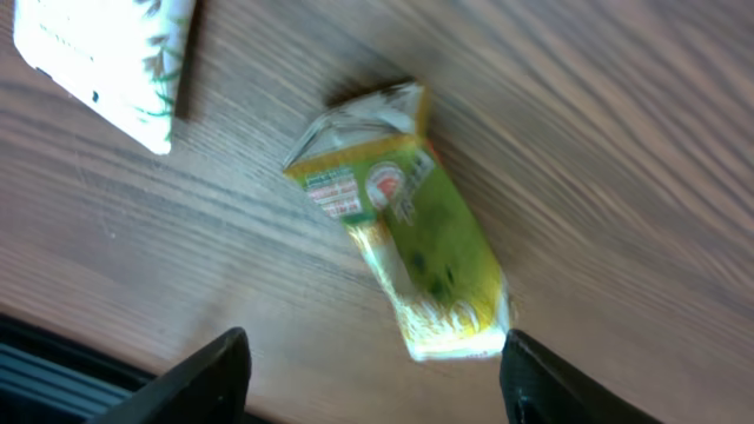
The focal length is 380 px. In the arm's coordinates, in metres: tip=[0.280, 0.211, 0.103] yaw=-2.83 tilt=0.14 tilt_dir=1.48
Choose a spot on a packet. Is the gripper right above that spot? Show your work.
Packet: pixel (362, 163)
Spot straight below the gripper: (382, 231)
Gap right in the picture: about -0.008 m
Gap up in the picture: about 0.025 m
Picture right, in the arm's axes = (cos(yaw), sin(yaw)) = (cos(-2.83), sin(-2.83)) = (-0.952, -0.307)
Picture up, in the arm's axes = (-sin(yaw), cos(yaw)) = (0.307, -0.952)
Move = gap right * picture right + gap up * picture up = -0.008 * (-0.952, -0.307) + 0.025 * (0.307, -0.952) = (0.015, -0.021) m
New position = tip + move = (0.280, 0.211) + (0.015, -0.021) = (0.295, 0.190) m
Length of the move = sqrt(0.015^2 + (-0.021)^2) = 0.026 m
Lined up (within 0.02 m)? 0.026 >= 0.02, so no
